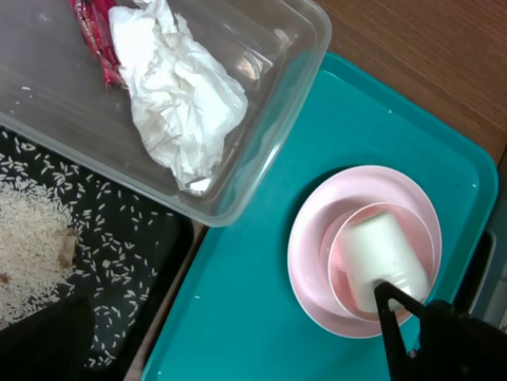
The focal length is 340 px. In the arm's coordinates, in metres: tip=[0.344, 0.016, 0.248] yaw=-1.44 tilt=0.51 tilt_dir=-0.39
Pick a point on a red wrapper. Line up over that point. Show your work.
Red wrapper: at (92, 26)
Going straight down, the gripper lands at: (189, 220)
Error right in the picture ≈ -0.081 m
Error up in the picture ≈ 0.160 m
Picture right, in the arm's axes = (cos(yaw), sin(yaw)) = (cos(-1.44), sin(-1.44)) = (0.130, -0.991)
Picture up, in the arm's axes = (-sin(yaw), cos(yaw)) = (0.991, 0.130)
Move = error right × picture right + error up × picture up = -0.081 × (0.130, -0.991) + 0.160 × (0.991, 0.130) = (0.148, 0.101) m
Goal = tip + move = (0.344, 0.016) + (0.148, 0.101) = (0.492, 0.117) m
Distance to move = √(0.148² + 0.101²) = 0.179 m
Lined up already (within 0.02 m)? 0.179 ≥ 0.02, so no
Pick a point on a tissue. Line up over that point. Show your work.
Tissue: at (188, 98)
Going straight down, the gripper lands at: (189, 220)
Error right in the picture ≈ -0.004 m
Error up in the picture ≈ 0.109 m
Picture right, in the arm's axes = (cos(yaw), sin(yaw)) = (cos(-1.44), sin(-1.44)) = (0.130, -0.991)
Picture up, in the arm's axes = (-sin(yaw), cos(yaw)) = (0.991, 0.130)
Move = error right × picture right + error up × picture up = -0.004 × (0.130, -0.991) + 0.109 × (0.991, 0.130) = (0.107, 0.018) m
Goal = tip + move = (0.344, 0.016) + (0.107, 0.018) = (0.451, 0.034) m
Distance to move = √(0.107² + 0.018²) = 0.109 m
Lined up already (within 0.02 m)? 0.109 ≥ 0.02, so no
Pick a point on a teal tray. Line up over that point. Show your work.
Teal tray: at (240, 333)
Going straight down, the gripper lands at: (189, 220)
Error right in the picture ≈ 0.054 m
Error up in the picture ≈ -0.121 m
Picture right, in the arm's axes = (cos(yaw), sin(yaw)) = (cos(-1.44), sin(-1.44)) = (0.130, -0.991)
Picture up, in the arm's axes = (-sin(yaw), cos(yaw)) = (0.991, 0.130)
Move = error right × picture right + error up × picture up = 0.054 × (0.130, -0.991) + (-0.121) × (0.991, 0.130) = (-0.113, -0.069) m
Goal = tip + move = (0.344, 0.016) + (-0.113, -0.069) = (0.231, -0.053) m
Distance to move = √((-0.113)² + (-0.069)²) = 0.132 m
Lined up already (within 0.02 m)? 0.132 ≥ 0.02, so no
